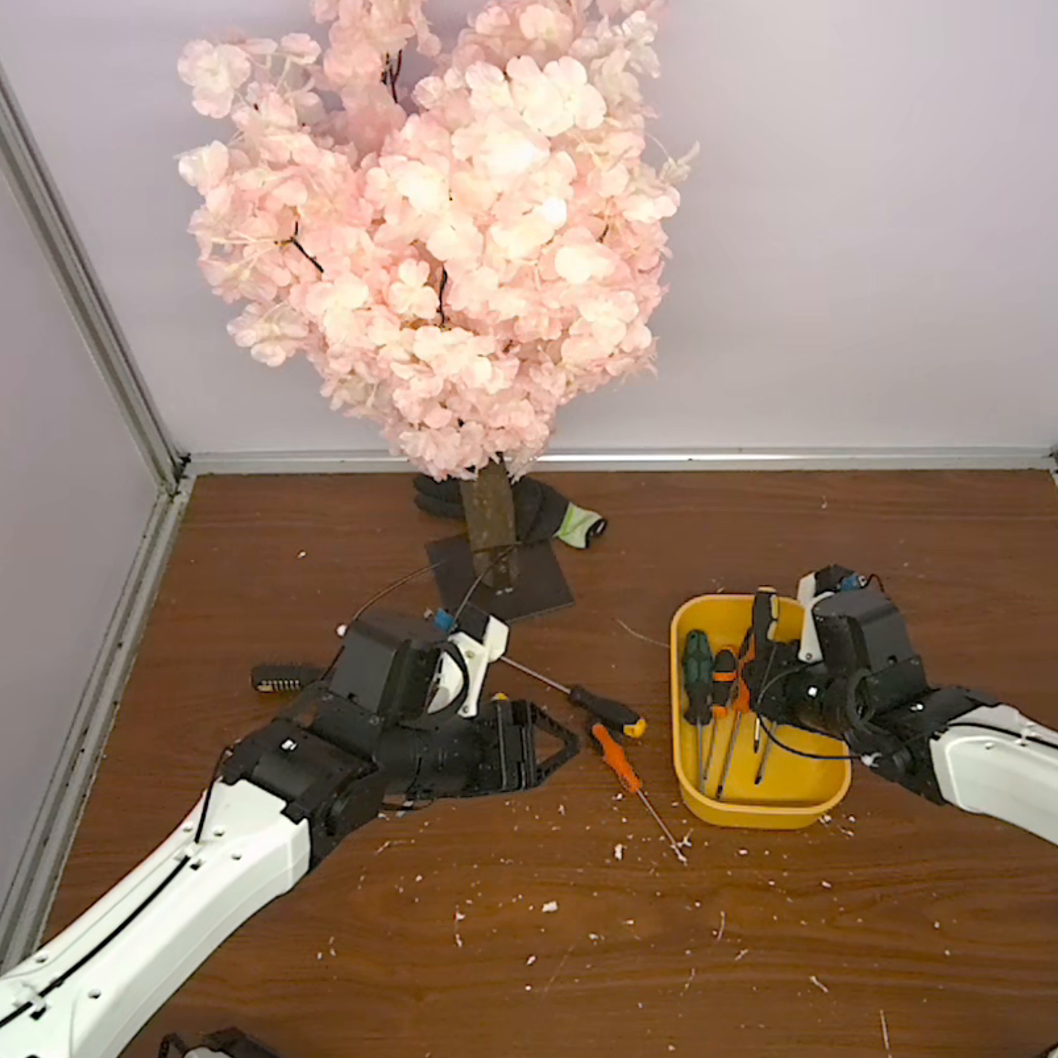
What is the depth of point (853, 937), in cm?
85.8
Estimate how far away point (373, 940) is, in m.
0.861
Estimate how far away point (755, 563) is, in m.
1.131
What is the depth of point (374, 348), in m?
0.677
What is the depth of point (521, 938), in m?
0.857
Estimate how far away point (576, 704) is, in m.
1.001
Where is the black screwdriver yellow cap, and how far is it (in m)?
(635, 729), 0.966 m
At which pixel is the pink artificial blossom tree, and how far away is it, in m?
(461, 224), 0.623 m
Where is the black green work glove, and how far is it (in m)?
(543, 515), 1.155 m
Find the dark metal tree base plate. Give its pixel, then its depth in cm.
(538, 585), 111.3 cm
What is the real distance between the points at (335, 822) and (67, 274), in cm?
75.0
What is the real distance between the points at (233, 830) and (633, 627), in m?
0.608
